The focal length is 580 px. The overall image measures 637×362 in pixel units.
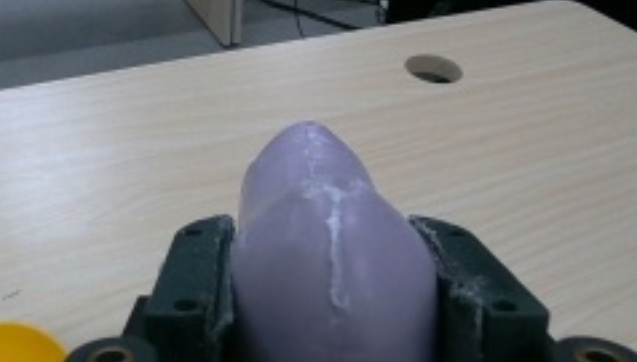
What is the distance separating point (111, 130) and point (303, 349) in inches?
14.73

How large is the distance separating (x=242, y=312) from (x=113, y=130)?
0.363m

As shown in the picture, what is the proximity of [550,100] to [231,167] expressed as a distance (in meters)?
0.293

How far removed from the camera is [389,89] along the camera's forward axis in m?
0.503

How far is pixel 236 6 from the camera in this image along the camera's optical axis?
2070mm

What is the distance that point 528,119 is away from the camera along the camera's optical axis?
49.3 centimetres

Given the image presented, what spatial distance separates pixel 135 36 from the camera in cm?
220.5

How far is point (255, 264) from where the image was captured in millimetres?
81

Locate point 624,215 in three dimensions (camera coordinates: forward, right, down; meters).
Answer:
(0.406, 0.205, 0.024)

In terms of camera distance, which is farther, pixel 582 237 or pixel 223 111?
pixel 223 111

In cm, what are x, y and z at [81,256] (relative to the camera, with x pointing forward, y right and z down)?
(31.5, -13.3, 4.2)

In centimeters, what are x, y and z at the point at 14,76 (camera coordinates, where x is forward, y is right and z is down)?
(190.0, -102.1, -35.1)

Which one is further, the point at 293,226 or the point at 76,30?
the point at 76,30

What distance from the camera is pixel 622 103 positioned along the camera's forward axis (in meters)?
0.534

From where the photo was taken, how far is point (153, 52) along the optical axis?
2.122 metres

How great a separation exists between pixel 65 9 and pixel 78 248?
7.590 feet

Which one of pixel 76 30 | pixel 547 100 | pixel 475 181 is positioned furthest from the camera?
pixel 76 30

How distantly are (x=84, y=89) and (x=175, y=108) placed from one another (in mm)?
76

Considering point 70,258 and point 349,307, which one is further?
point 70,258

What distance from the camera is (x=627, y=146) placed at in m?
0.477

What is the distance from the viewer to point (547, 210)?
1.313 ft

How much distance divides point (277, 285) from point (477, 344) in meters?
0.027

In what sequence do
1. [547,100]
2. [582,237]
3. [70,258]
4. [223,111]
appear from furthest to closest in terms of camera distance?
[547,100], [223,111], [582,237], [70,258]
